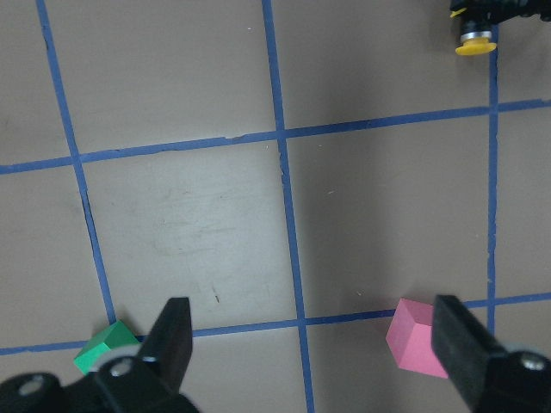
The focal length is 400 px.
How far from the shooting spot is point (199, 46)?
430 mm

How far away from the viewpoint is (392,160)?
45.9cm

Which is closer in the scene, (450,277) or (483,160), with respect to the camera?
(483,160)

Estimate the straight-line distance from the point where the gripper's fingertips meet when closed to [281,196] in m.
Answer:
0.314

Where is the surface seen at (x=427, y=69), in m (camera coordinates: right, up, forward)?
(0.157, 0.148, 0.437)

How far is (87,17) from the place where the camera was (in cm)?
42.3

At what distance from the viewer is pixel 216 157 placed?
1.504 ft

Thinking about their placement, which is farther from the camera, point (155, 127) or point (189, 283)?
point (189, 283)

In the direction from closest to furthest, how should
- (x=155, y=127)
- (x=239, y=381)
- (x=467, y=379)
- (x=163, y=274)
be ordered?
(x=467, y=379)
(x=155, y=127)
(x=163, y=274)
(x=239, y=381)

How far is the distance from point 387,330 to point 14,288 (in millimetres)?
468

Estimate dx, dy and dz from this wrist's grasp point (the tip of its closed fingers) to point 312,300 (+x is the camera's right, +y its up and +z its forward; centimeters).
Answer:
(2.5, -8.0, 34.1)

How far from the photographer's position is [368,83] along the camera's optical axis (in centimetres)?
44.0

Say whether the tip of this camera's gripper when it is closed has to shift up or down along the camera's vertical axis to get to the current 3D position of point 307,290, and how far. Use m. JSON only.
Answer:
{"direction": "down", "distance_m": 0.066}

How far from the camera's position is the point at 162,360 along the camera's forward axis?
0.111 meters

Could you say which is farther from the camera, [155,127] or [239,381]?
[239,381]

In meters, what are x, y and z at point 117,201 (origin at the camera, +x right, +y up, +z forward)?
(-0.193, 0.004, 0.470)

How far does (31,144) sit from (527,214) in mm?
579

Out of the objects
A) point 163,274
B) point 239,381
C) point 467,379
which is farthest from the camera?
point 239,381

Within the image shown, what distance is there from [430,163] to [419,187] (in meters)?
0.030

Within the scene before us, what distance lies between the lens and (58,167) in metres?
0.460

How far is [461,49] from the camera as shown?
409mm

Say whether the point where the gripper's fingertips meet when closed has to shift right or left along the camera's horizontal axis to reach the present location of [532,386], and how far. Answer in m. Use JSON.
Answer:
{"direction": "right", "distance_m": 0.045}

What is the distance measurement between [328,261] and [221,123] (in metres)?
0.206

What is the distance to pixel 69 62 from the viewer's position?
43.4 centimetres

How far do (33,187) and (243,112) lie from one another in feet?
0.851

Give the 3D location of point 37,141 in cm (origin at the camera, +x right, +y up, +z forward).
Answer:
(-27.7, 7.2, 45.3)

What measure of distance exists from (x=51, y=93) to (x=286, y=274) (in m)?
0.335
